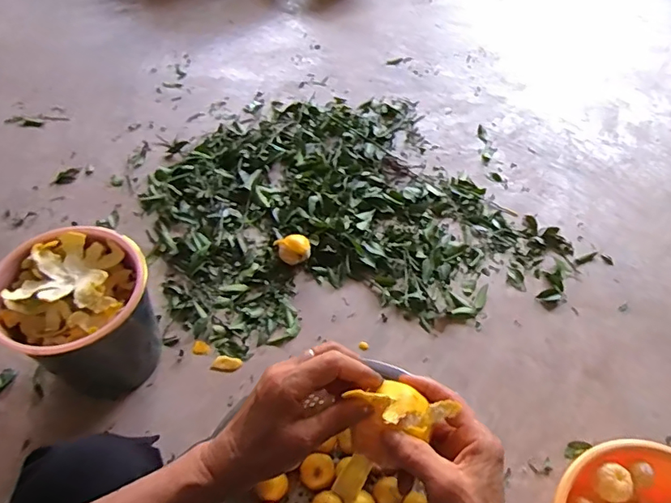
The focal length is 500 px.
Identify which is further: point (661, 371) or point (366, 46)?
point (366, 46)

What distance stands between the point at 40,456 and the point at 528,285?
939 mm

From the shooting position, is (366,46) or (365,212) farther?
(366,46)

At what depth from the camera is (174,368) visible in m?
0.927

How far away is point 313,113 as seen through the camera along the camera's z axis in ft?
4.466

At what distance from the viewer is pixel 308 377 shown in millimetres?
347

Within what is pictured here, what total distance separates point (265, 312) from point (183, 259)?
21.2 cm

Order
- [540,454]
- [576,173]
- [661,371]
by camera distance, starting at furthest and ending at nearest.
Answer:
[576,173], [661,371], [540,454]

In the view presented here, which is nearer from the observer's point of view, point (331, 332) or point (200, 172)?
point (331, 332)

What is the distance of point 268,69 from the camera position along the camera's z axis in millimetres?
1500

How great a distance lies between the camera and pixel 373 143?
1297 millimetres

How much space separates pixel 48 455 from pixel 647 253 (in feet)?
4.021

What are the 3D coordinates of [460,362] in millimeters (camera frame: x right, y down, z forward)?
(244, 216, 964)

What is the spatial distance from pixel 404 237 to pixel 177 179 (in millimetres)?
548

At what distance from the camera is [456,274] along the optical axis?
107.8 cm

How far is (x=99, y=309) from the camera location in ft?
2.476

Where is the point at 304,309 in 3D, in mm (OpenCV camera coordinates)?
(-63, 118, 1012)

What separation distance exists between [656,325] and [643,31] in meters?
1.276

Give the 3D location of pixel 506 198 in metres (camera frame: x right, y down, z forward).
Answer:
(0.424, -0.130, 1.228)

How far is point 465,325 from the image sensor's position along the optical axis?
1013 mm

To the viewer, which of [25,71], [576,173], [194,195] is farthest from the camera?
[25,71]

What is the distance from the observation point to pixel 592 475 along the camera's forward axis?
760 mm

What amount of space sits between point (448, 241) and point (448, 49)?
0.828 meters
